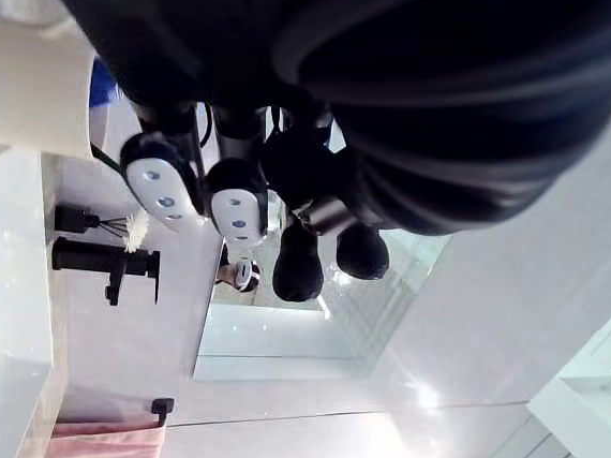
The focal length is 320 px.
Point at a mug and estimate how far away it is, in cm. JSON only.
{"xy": [5, 83], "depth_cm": 19.4}
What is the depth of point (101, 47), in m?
0.066
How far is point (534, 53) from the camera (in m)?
0.044
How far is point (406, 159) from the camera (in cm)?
6.0
